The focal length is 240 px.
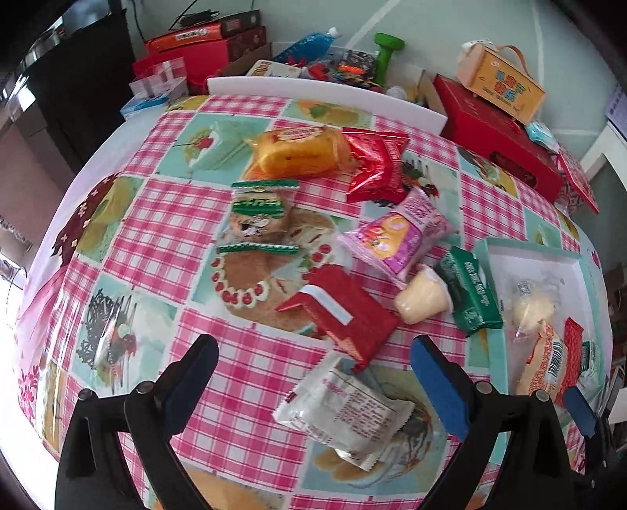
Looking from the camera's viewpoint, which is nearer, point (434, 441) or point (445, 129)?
point (434, 441)

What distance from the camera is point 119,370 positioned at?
151mm

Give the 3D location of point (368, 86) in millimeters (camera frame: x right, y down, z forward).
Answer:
(120, -395, 397)

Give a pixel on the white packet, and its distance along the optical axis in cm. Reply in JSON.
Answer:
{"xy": [345, 412], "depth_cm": 14.3}

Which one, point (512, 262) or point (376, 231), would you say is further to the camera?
point (512, 262)

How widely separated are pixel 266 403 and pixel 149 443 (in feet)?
0.418

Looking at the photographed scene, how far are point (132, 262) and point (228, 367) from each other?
14.4 cm

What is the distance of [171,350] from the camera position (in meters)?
0.165

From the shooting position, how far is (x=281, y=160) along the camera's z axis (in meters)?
0.208

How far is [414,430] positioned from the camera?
0.497 feet

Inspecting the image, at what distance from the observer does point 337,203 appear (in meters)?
0.233

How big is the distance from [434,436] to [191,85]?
0.738 m

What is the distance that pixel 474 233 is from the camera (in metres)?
0.237

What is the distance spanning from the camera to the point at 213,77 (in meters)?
0.302

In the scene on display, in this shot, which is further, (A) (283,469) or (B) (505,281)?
(B) (505,281)

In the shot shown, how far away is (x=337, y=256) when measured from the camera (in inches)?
8.23

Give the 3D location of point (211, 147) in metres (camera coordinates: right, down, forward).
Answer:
(-0.123, -0.149, 0.248)

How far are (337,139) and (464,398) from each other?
21.8cm
